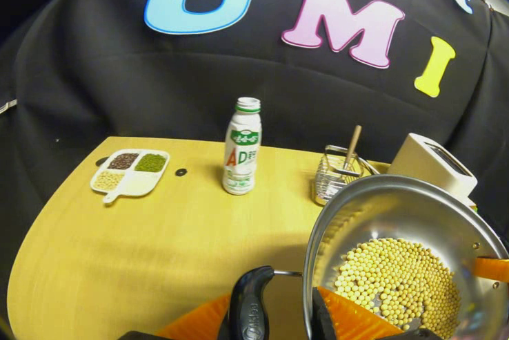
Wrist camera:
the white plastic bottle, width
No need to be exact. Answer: 6 cm
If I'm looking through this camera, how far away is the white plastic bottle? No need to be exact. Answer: 34 cm
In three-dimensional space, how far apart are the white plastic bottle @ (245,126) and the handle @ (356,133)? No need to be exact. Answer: 25 cm
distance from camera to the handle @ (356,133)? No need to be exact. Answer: 45 cm
